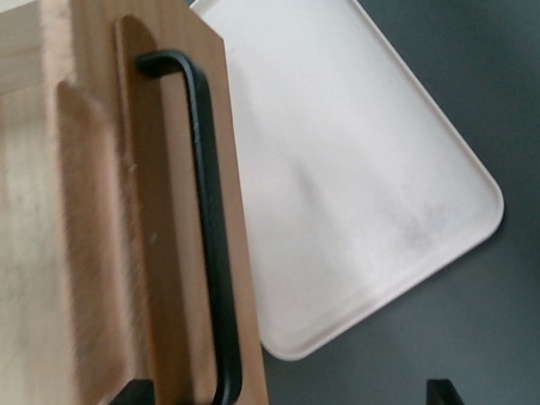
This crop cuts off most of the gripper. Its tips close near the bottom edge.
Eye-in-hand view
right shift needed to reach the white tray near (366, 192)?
yes
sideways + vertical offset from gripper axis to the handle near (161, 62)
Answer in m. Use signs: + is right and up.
[-0.057, 0.119]
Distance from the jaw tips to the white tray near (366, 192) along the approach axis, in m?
0.301
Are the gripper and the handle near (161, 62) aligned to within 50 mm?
no
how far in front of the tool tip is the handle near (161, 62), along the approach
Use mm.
60
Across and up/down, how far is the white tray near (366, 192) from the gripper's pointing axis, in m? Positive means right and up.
[0.057, 0.051]
